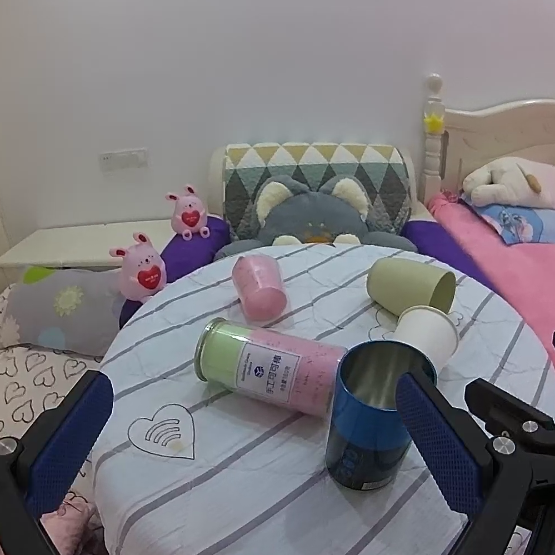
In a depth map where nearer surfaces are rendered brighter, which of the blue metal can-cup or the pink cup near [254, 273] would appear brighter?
The blue metal can-cup
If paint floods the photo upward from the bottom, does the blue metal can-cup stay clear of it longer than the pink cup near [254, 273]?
No
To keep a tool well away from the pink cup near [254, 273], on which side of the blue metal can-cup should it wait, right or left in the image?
Right
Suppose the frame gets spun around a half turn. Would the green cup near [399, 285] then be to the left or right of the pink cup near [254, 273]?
Left
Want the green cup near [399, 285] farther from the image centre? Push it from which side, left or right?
Left
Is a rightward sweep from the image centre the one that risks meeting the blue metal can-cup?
Yes
